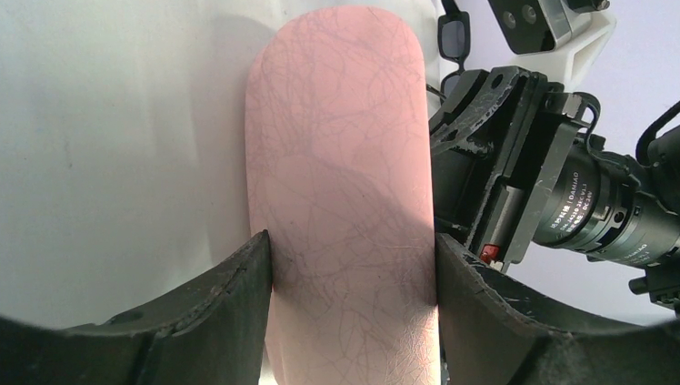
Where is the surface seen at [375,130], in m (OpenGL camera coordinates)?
(0.012, 0.020, -0.128)

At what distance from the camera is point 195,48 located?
0.491 feet

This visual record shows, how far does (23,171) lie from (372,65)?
100 mm

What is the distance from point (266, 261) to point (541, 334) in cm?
9.3

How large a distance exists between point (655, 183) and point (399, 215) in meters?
0.147

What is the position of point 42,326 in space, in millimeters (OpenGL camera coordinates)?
(-74, -33, -100)

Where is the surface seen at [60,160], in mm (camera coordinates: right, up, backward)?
(-73, 8, -105)

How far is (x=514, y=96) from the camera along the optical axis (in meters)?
0.174

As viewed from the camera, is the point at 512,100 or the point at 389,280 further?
the point at 512,100

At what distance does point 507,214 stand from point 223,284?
5.17 inches

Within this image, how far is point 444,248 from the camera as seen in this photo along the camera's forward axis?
0.417 ft

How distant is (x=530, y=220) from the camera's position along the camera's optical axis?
0.565ft

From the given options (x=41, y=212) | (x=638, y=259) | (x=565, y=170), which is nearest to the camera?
(x=41, y=212)

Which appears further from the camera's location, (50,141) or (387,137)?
(387,137)

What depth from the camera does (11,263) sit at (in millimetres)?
95

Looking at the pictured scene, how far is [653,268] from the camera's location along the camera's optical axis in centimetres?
21.9

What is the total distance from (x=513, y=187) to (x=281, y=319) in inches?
4.49

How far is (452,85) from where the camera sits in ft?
1.764

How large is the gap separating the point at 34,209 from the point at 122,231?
2.4cm

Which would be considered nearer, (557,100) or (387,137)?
(387,137)

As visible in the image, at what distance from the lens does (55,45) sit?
10.6 cm

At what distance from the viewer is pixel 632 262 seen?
0.693ft

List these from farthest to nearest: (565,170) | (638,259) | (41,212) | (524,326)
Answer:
(638,259)
(565,170)
(41,212)
(524,326)
